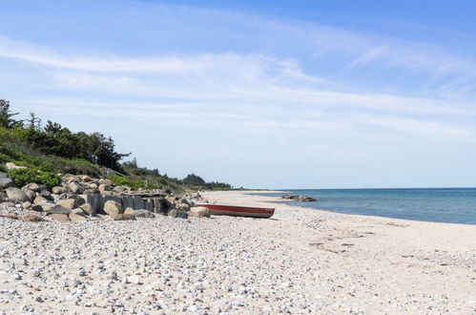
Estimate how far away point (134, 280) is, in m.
8.12
